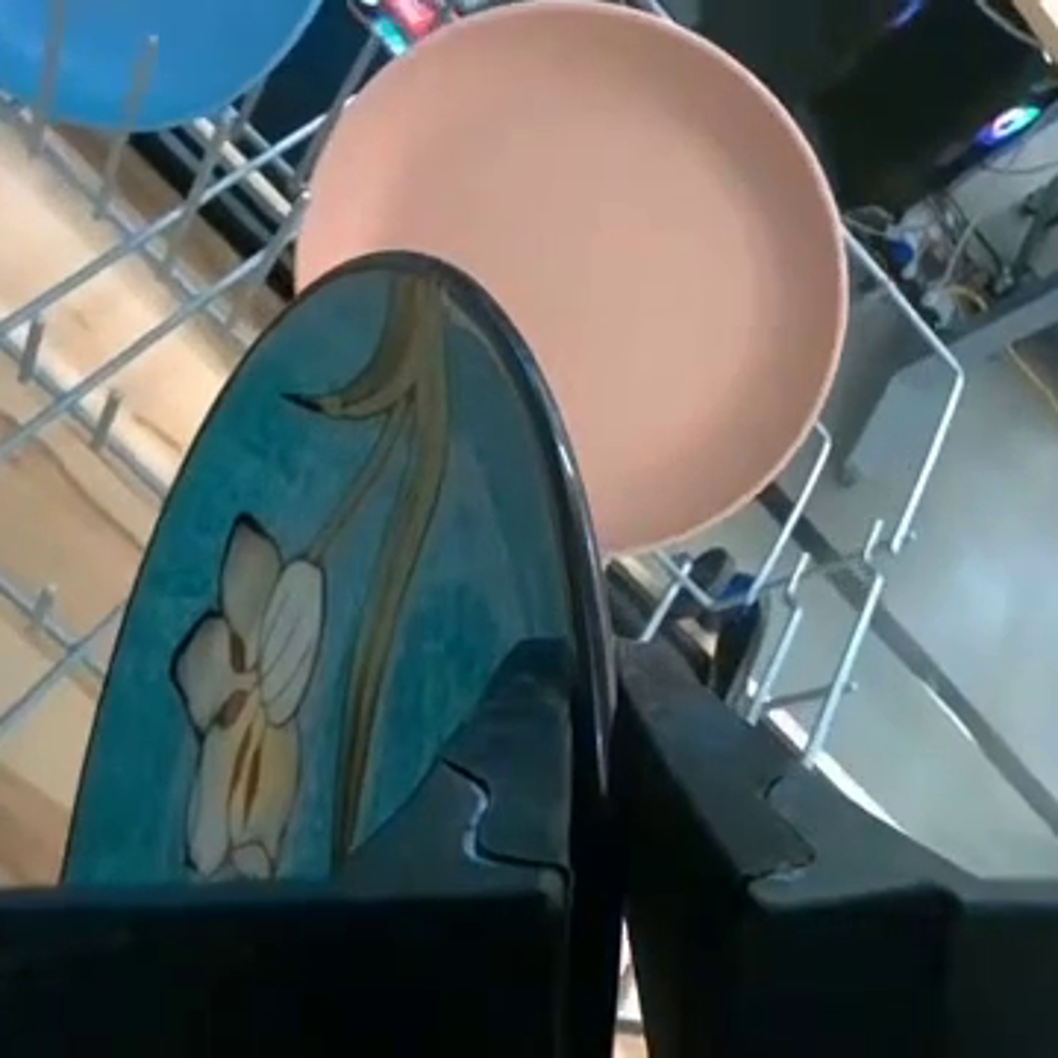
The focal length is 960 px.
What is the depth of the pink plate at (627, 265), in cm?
33.6
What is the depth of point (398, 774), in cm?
14.7
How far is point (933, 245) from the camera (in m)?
2.41
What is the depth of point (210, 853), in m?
0.20
